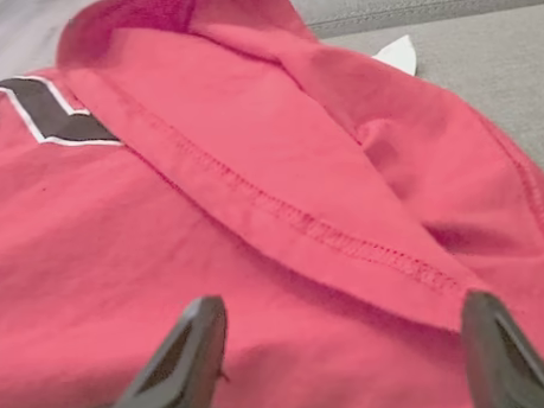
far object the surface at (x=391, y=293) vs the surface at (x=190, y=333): the surface at (x=391, y=293)
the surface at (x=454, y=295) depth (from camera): 13.6 cm
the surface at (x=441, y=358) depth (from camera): 13.4 cm
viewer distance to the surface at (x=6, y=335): 17.2 cm
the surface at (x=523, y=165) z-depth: 19.3 cm
